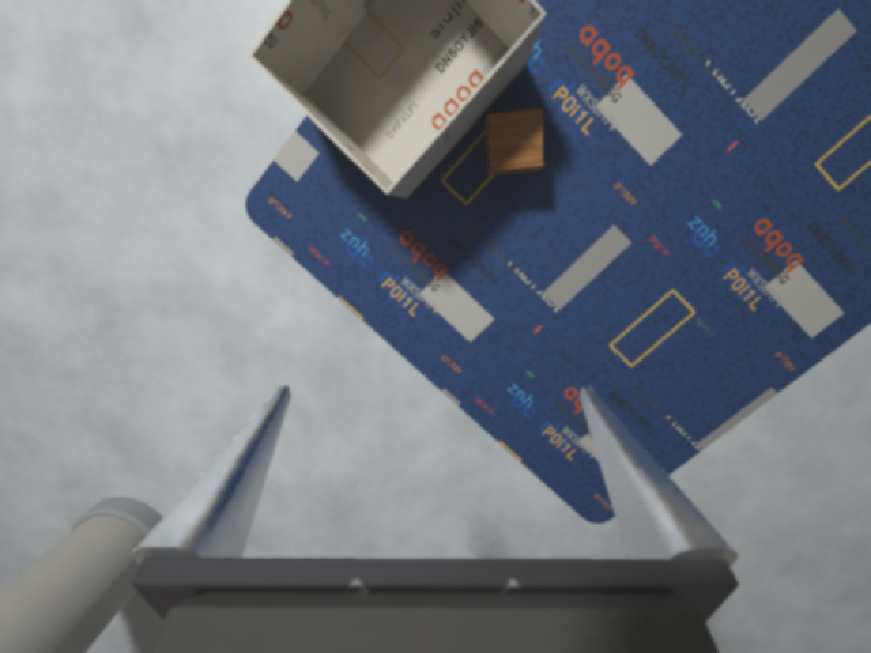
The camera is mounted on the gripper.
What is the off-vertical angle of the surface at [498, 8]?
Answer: 0 degrees
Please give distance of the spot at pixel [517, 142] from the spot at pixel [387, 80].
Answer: 10.6 centimetres
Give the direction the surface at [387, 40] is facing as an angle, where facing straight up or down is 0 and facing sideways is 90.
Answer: 0 degrees
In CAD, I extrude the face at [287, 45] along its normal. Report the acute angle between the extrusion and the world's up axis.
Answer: 90 degrees
